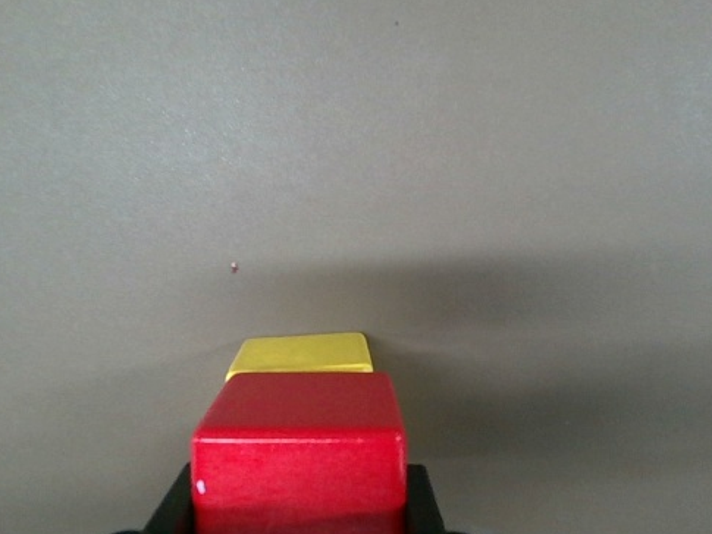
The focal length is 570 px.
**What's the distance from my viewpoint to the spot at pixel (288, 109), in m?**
It's about 0.226 m away.

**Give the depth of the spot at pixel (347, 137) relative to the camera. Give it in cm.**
Its depth is about 22.8 cm.

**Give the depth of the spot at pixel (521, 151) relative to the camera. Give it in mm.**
I'd say 233 mm.

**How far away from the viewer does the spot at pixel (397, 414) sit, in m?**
Roughly 0.151 m from the viewpoint.

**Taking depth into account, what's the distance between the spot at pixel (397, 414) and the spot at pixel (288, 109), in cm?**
About 13.2 cm apart.

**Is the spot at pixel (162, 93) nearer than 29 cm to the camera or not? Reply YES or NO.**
YES

